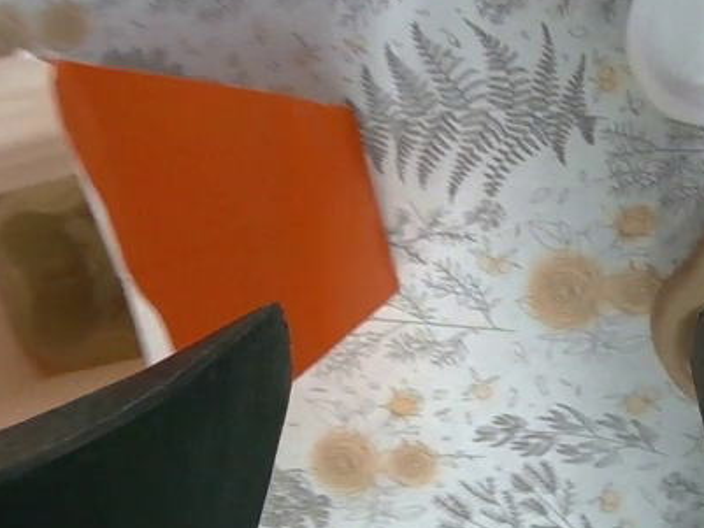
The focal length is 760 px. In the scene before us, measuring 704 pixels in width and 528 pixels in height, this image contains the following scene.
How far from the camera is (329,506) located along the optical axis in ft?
1.60

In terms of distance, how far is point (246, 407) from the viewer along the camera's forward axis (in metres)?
0.13

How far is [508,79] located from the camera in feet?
1.35

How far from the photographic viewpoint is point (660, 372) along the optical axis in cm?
41.6

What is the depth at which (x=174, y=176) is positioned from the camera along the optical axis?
0.23m

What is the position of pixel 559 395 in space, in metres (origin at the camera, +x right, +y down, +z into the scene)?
(0.122, 0.077, 0.435)

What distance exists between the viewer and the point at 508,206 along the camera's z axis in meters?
0.42

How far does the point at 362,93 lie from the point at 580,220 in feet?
0.47

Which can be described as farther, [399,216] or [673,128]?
[399,216]

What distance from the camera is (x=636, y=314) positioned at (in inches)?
16.32

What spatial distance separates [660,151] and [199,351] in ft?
1.12

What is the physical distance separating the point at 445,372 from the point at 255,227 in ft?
0.68

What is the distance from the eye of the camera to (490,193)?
0.42m

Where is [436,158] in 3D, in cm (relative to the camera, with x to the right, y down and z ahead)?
(4.9, -6.0, 43.0)

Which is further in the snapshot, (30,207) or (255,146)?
(30,207)

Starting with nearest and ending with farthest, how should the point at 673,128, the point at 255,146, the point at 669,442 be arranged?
the point at 255,146
the point at 673,128
the point at 669,442

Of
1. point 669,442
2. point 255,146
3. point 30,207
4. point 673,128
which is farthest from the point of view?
point 30,207

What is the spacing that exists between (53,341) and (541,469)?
0.964ft

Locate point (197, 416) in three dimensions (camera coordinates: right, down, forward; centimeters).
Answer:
(-2.0, 2.1, 11.0)

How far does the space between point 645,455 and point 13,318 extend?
0.37 m

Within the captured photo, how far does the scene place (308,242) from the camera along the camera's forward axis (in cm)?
32.8

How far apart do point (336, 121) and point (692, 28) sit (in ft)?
0.61

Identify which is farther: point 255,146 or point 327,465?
point 327,465
